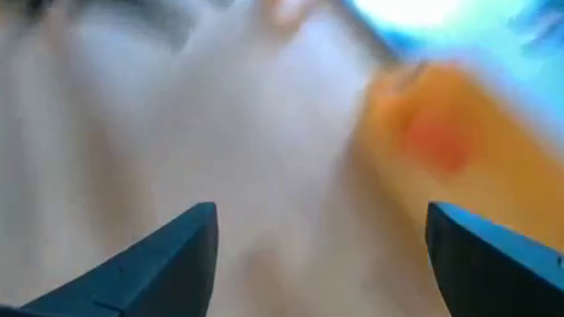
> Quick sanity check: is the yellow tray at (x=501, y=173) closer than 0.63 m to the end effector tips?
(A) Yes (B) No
(A)
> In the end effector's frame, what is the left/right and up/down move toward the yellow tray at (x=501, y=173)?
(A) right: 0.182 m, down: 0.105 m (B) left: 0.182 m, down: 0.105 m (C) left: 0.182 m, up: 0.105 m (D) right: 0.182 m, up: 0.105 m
(A)
